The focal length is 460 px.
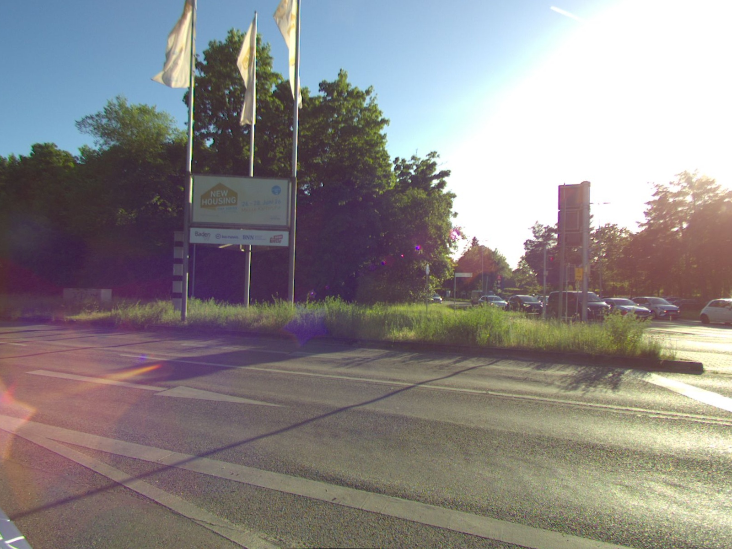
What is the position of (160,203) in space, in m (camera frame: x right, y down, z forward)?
(-17.02, -5.73, 36.84)

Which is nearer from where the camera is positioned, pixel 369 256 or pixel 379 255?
pixel 369 256

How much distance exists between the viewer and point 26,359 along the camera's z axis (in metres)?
8.55

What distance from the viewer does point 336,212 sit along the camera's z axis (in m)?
34.7

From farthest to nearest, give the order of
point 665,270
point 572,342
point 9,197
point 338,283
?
point 665,270, point 9,197, point 338,283, point 572,342

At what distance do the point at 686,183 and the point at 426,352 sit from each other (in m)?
76.6

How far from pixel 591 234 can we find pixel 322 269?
56.3 feet

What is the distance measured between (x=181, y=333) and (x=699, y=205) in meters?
79.3

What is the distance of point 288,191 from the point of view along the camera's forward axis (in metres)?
14.1

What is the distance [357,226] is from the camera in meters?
31.5

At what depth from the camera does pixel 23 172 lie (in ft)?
165

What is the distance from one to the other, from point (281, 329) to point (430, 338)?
3815 millimetres

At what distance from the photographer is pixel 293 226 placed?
46.2ft

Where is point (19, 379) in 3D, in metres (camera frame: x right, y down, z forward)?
(-5.36, 1.58, 6.76)

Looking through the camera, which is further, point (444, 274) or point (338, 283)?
point (444, 274)

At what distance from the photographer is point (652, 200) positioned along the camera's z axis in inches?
3181

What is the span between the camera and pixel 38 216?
142ft

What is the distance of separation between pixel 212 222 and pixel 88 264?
1312 inches

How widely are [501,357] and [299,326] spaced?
15.8 feet

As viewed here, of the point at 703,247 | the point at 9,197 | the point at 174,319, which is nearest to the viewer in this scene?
the point at 174,319

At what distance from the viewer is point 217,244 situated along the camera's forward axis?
13.7 m

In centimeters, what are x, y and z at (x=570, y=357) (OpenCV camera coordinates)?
(390, 155, 900)

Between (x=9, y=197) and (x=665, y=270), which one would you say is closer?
(x=9, y=197)
